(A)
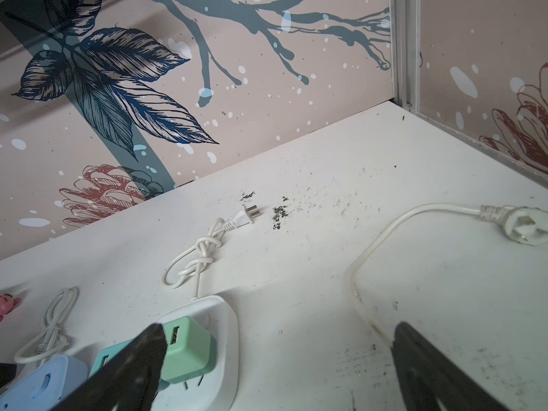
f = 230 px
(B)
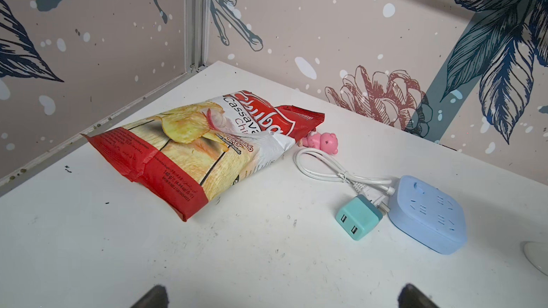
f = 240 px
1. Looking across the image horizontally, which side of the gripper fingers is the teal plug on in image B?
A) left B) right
B)
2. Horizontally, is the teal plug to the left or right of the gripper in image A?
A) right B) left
B)
